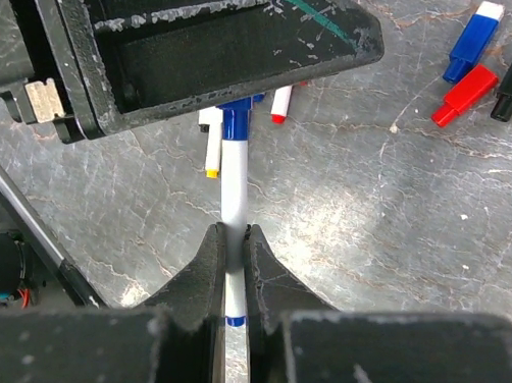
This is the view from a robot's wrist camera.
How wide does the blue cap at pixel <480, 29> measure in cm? 1.3 cm.
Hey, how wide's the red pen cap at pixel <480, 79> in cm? 1.3 cm.
